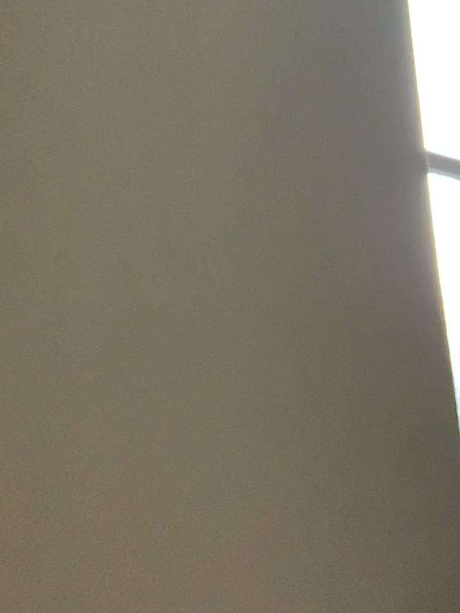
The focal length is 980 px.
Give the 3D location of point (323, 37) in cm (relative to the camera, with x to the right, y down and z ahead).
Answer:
(22, -62, 226)

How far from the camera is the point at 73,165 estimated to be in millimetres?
1716

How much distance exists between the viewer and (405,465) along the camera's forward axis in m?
2.15

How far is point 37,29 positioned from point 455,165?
1634 mm

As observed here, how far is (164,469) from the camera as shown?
67.7 inches

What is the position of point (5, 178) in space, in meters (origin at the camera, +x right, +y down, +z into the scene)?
(-0.38, -0.21, 1.61)

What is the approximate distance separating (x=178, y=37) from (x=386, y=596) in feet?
3.93

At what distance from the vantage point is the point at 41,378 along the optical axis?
1591mm

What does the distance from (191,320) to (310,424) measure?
1.13 feet

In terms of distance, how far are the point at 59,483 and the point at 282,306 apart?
624 millimetres

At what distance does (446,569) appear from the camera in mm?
2176

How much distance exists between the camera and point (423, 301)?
2301 millimetres

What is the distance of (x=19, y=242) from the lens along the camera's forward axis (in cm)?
161

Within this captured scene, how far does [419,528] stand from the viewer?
2141mm

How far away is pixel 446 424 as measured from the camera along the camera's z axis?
7.47 ft

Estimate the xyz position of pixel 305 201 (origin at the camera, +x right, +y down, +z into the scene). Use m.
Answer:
(0.16, -0.22, 2.10)

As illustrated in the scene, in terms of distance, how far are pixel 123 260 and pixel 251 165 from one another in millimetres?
403
